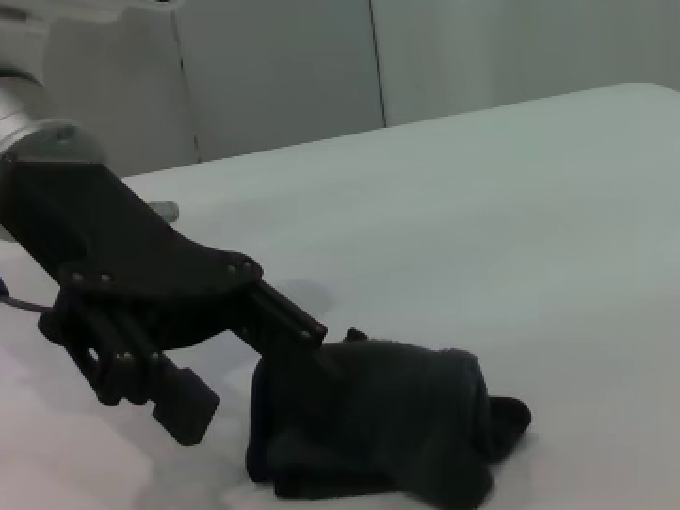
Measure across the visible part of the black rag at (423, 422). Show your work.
Real size ≈ 10.8 cm
Edges: (250, 407), (524, 432)
Size in the image = √((524 − 250)² + (432 − 407)²) = 275 px
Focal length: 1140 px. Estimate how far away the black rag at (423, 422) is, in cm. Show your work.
Depth = focal length × real size ÷ size in the image = 1140 × 10.8 ÷ 275 = 44.8 cm
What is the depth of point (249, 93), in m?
2.025
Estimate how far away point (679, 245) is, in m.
0.616
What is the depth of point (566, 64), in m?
1.307
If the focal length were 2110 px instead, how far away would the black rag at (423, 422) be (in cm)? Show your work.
Depth = focal length × real size ÷ size in the image = 2110 × 10.8 ÷ 275 = 82.9 cm
